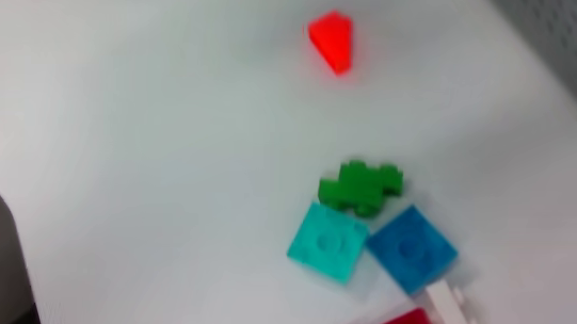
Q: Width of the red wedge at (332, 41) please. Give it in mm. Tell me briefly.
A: Close to 24 mm.
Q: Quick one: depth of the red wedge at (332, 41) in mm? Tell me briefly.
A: Maybe 363 mm.
